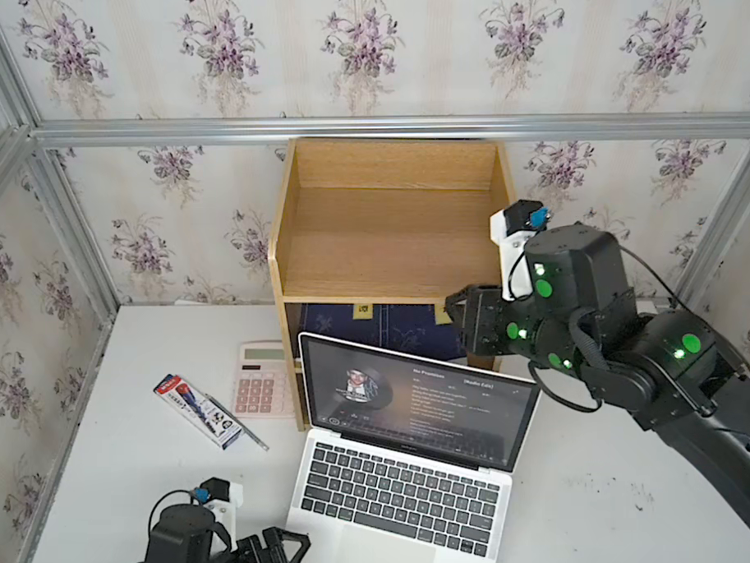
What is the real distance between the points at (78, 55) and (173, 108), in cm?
14.6
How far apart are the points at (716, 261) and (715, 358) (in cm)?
85.9
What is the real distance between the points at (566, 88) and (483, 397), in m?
0.550
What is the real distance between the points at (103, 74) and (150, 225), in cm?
28.5
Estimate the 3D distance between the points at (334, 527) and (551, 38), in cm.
79.3
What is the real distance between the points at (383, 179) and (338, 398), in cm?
35.6
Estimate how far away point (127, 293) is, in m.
1.243
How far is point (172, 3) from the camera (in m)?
0.847
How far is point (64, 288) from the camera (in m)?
1.108
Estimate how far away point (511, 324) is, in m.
0.553
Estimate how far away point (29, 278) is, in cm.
99.7
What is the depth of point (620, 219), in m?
1.144
